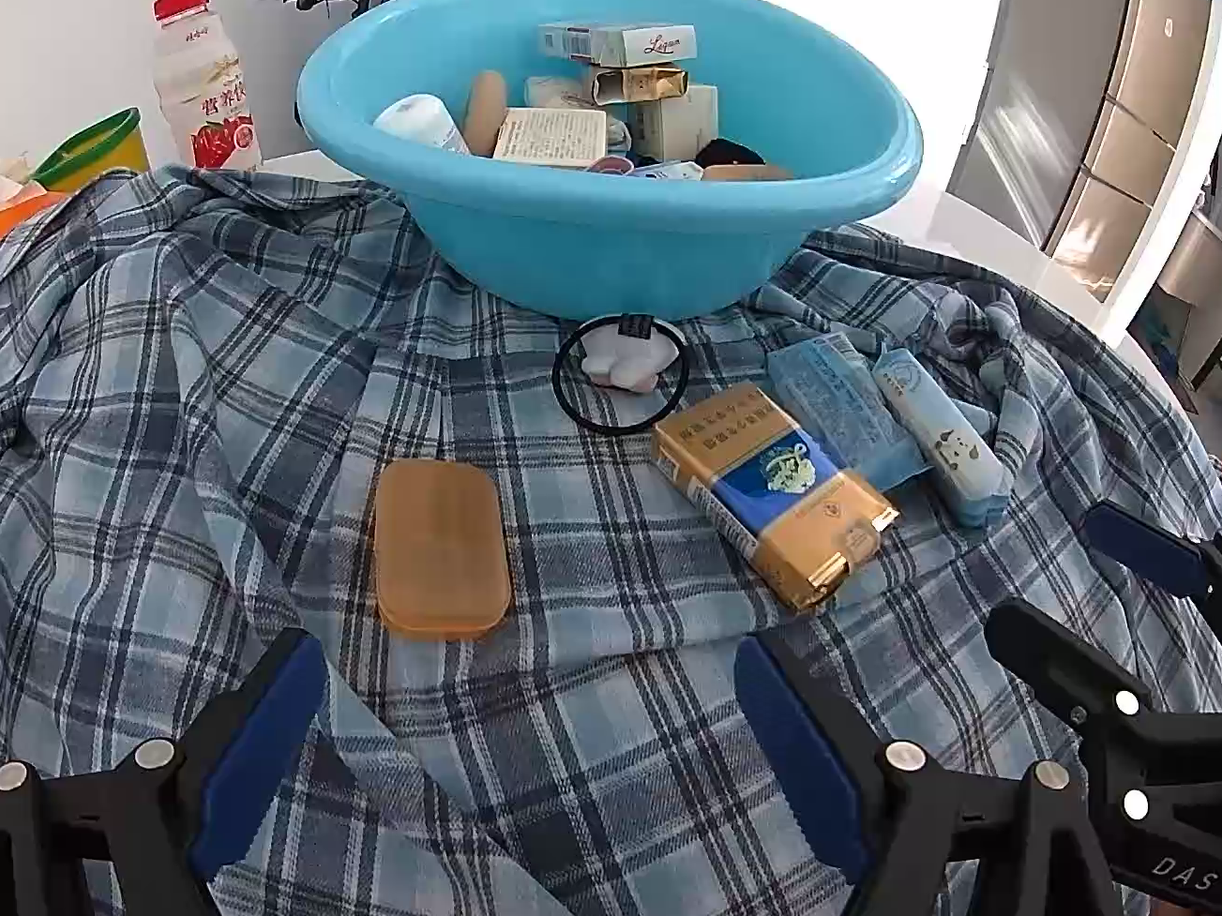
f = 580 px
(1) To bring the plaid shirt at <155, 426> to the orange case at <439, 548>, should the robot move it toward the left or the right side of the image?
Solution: right
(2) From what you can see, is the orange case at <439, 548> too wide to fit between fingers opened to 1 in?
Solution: yes
